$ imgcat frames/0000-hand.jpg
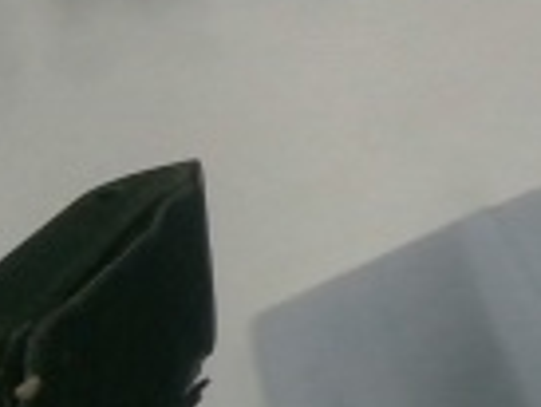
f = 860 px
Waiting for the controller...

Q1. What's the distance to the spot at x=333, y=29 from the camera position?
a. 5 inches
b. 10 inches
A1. b.

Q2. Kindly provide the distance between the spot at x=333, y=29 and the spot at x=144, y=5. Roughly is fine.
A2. 3 inches

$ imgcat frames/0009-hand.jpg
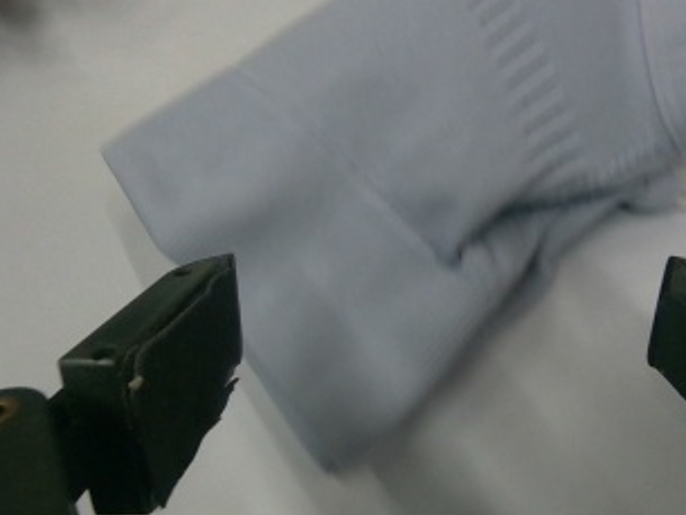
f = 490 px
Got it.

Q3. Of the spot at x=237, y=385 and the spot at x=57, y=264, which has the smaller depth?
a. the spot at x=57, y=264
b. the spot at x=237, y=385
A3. b.

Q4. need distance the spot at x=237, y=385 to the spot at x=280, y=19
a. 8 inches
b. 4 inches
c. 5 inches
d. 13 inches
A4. a.

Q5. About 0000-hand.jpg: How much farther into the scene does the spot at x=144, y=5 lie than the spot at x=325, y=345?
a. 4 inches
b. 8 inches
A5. a.

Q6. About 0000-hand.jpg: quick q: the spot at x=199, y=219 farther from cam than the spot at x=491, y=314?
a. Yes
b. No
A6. b.

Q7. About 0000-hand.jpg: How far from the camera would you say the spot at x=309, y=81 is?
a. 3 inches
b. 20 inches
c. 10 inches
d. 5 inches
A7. c.

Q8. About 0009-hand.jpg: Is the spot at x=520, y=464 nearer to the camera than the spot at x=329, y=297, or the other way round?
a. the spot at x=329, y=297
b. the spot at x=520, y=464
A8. b.

